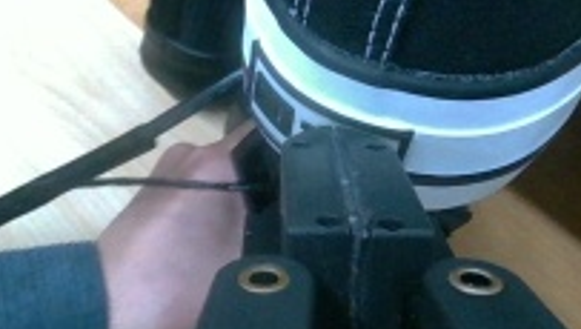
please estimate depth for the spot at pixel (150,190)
262 millimetres

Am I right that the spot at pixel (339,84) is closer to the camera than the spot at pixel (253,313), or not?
no

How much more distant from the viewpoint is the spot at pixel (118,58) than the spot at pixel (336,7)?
259 millimetres

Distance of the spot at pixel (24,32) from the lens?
425 millimetres

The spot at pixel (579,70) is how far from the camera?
153 millimetres

